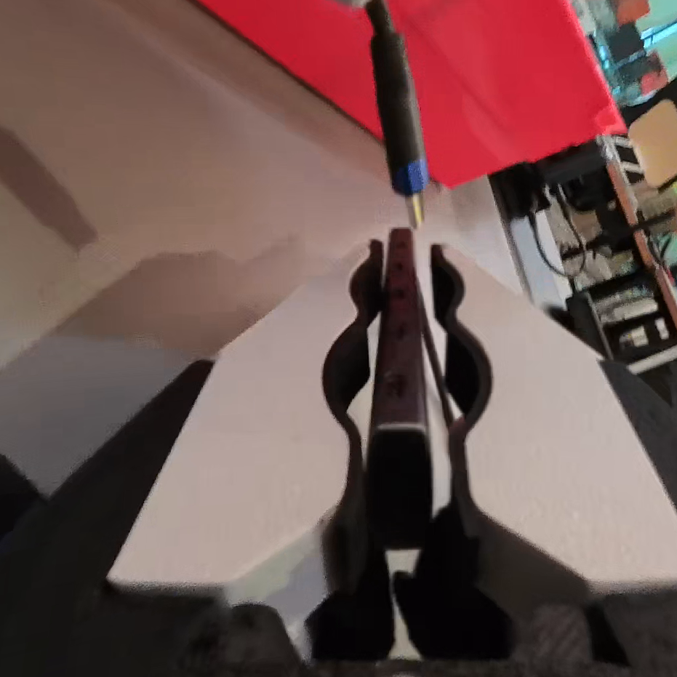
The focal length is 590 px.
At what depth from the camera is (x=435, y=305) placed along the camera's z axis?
127 millimetres

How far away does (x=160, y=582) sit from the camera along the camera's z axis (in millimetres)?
68

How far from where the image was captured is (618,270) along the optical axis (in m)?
4.443

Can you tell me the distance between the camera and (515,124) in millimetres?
275

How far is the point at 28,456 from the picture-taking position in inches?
4.30

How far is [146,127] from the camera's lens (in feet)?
0.521

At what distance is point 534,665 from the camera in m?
0.053

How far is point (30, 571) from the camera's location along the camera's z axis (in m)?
0.071

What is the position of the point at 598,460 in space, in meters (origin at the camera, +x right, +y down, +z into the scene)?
(0.035, 0.016, 0.074)

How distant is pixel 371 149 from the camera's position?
274 mm
